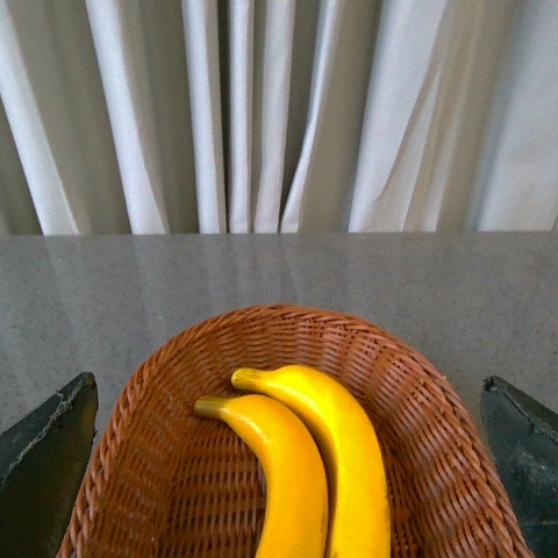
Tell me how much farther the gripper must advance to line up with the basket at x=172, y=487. roughly 13.3 centimeters
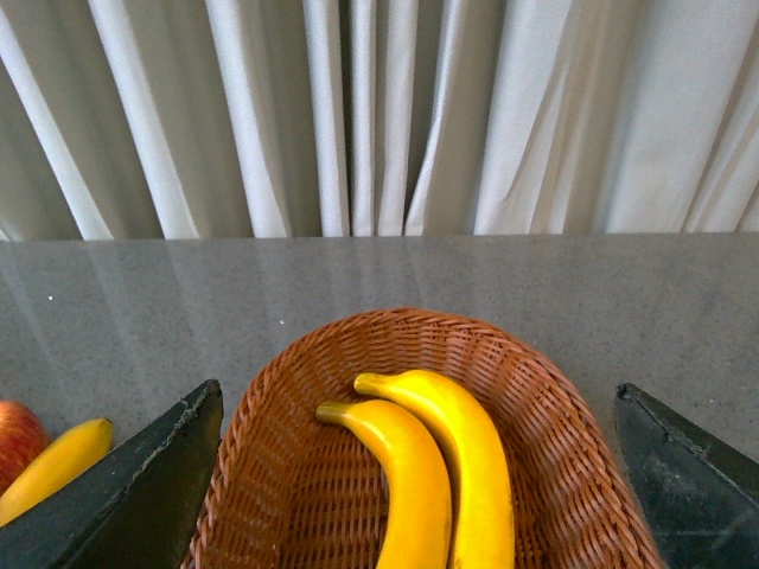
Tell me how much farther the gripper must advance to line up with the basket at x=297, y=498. roughly 13.1 centimeters
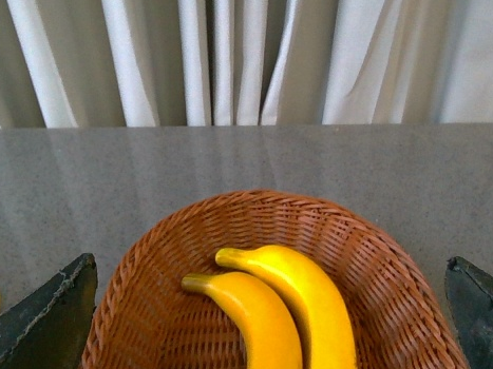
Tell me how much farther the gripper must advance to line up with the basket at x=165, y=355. roughly 13.3 centimeters
